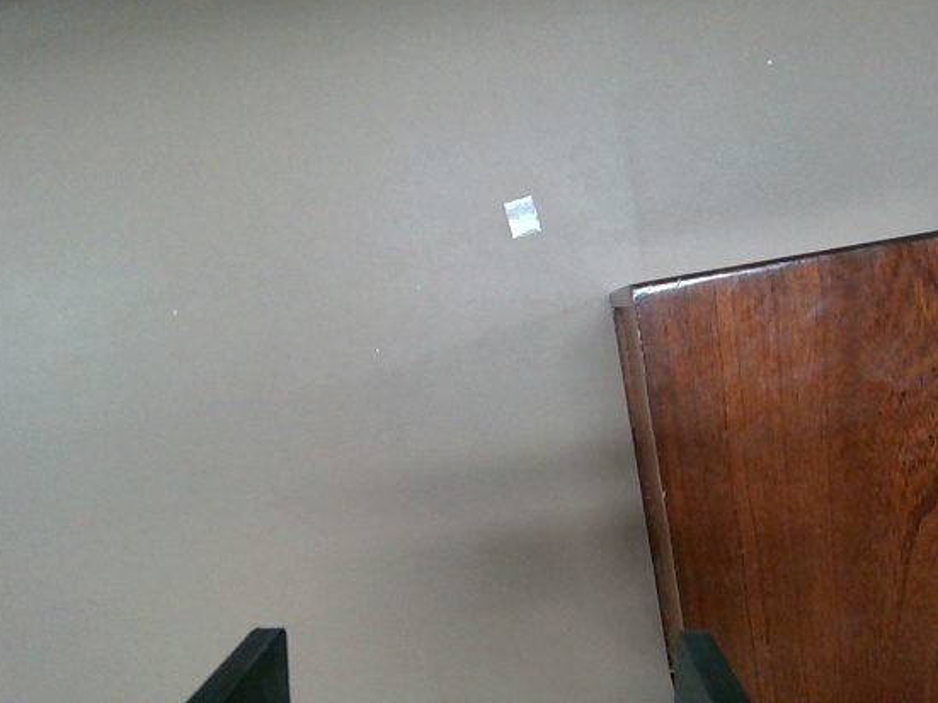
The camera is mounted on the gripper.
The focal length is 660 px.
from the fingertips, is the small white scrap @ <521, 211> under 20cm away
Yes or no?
no
